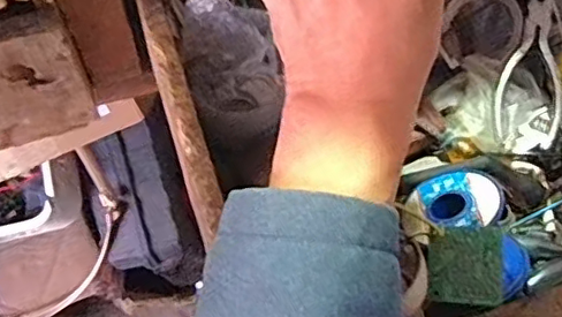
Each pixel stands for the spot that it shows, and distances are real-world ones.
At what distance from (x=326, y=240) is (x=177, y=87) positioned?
0.525ft

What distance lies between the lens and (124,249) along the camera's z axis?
822 mm

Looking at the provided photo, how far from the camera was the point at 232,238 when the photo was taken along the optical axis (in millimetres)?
304

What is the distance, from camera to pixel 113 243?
0.818 m

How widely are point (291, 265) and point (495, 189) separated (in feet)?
0.583

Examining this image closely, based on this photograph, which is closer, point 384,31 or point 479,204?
point 384,31

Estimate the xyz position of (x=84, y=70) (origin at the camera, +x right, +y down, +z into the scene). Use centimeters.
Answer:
(-15.2, -6.8, 50.0)

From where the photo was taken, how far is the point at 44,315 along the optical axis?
879mm

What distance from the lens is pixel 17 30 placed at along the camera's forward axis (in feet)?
1.273

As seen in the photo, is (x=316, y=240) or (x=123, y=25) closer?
(x=316, y=240)

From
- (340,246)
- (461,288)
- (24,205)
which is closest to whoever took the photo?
(340,246)

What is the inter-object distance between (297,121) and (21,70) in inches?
8.29

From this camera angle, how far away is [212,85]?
45.4 cm

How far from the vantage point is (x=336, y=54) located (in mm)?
301

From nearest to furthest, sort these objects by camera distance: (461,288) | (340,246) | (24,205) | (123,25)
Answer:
(340,246)
(461,288)
(123,25)
(24,205)

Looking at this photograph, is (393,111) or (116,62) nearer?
(393,111)

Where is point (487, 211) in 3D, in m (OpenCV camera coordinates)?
(0.122, 0.031, 0.396)

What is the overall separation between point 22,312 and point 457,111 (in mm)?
664

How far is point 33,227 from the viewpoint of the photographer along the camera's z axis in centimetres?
79.7

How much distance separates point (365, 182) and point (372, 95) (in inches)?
1.56

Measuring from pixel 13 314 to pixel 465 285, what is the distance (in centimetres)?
69.0

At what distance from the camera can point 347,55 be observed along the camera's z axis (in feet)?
0.984

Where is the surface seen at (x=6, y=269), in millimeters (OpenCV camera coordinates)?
(-376, 152, 880)
